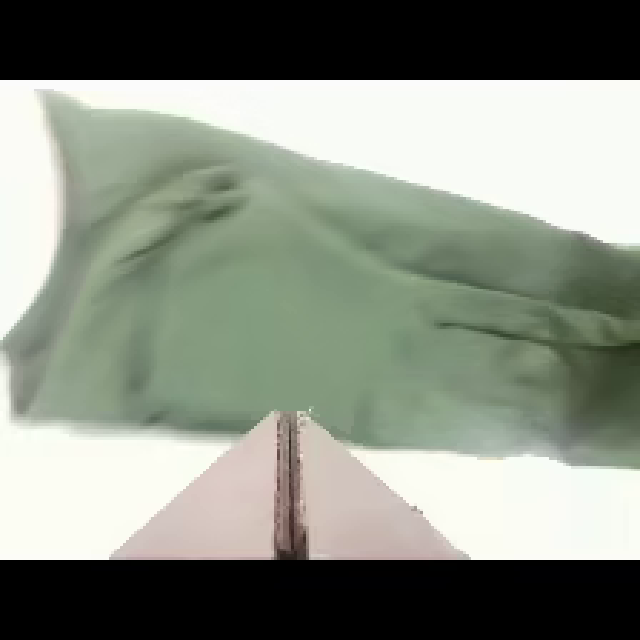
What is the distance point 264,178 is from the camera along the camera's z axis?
1.282ft

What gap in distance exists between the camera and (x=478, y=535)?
0.497m

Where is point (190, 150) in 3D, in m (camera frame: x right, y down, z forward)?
(-0.059, -0.098, 0.372)

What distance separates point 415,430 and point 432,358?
0.157 ft

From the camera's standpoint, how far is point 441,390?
450 millimetres

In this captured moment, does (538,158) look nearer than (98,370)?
No

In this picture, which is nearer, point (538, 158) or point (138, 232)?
point (138, 232)

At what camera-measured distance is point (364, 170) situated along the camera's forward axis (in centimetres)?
42.1

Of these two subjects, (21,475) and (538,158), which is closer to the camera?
(21,475)

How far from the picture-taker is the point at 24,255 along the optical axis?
350 millimetres

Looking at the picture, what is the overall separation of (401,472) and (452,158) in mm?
213

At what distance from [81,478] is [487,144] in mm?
337

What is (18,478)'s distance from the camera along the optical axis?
0.359 metres

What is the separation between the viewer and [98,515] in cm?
37.8

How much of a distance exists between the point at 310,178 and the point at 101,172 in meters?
0.120

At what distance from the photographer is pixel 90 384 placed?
36.6 centimetres

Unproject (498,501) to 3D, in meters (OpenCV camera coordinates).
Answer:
(0.146, 0.124, 0.501)

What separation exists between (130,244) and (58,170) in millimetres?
52

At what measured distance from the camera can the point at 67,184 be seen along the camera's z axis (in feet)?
1.164

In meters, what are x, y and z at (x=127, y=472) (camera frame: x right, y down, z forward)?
(-0.096, 0.079, 0.384)

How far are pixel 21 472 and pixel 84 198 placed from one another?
147 millimetres
